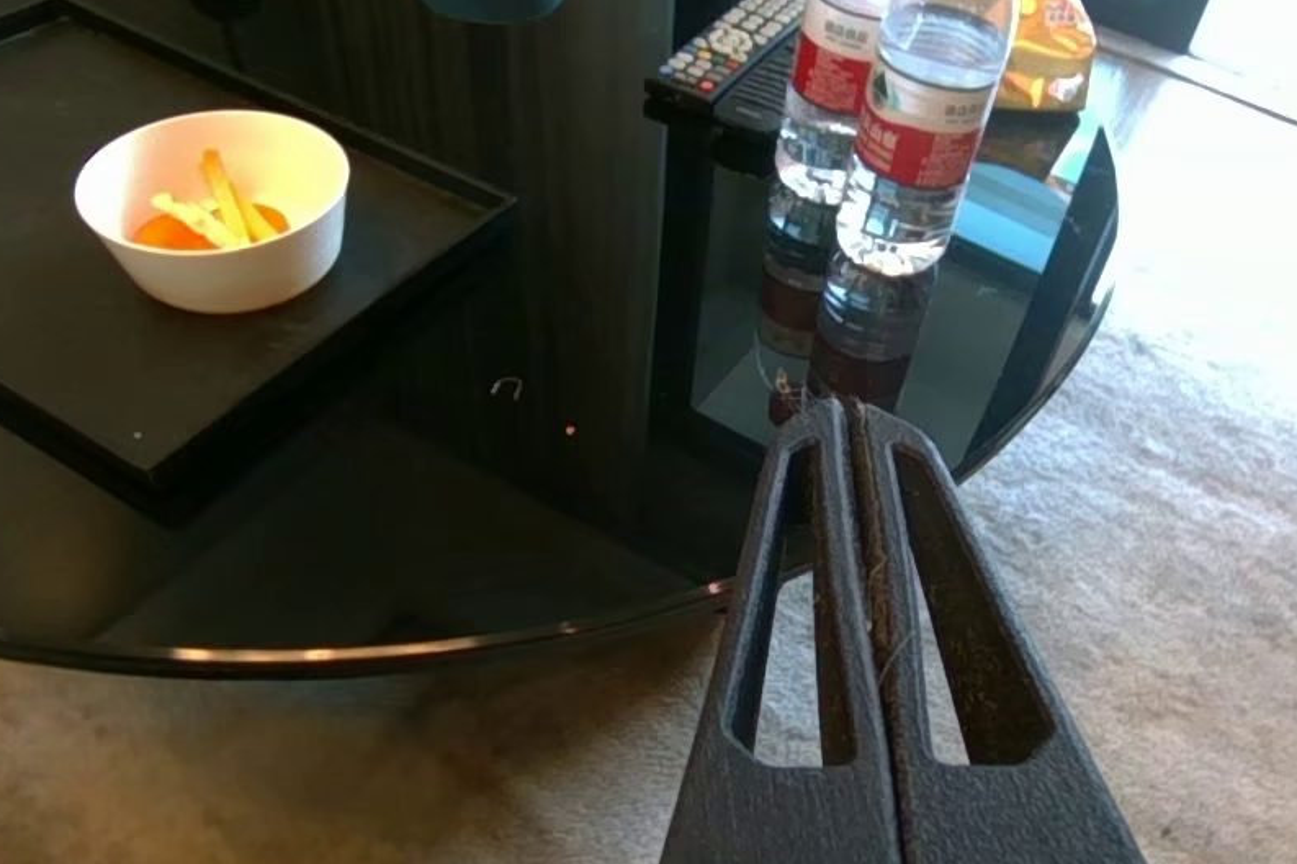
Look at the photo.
- How wide is the white dish seen at (x=285, y=162) from the gripper's point of view?
a: 7.4 in b: 4.7 in
- b
- Of the rug seen at (x=61, y=845) and the white dish seen at (x=285, y=162), which has the smaller depth?
a: the rug b: the white dish
- b
